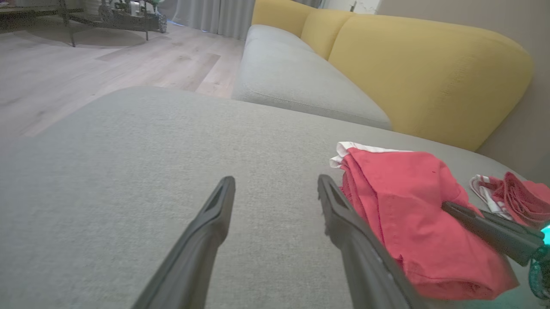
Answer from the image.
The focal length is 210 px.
distance camera to the spot at pixel (160, 124): 12 inches.
farther item, the spot at pixel (428, 70) vs the spot at pixel (120, 223): The spot at pixel (428, 70).
the spot at pixel (428, 93) to the spot at pixel (275, 271) dist: 29 inches.
the spot at pixel (428, 93) depth value: 26 inches.
closer one (the spot at pixel (407, 138), the spot at pixel (135, 272)): The spot at pixel (135, 272).
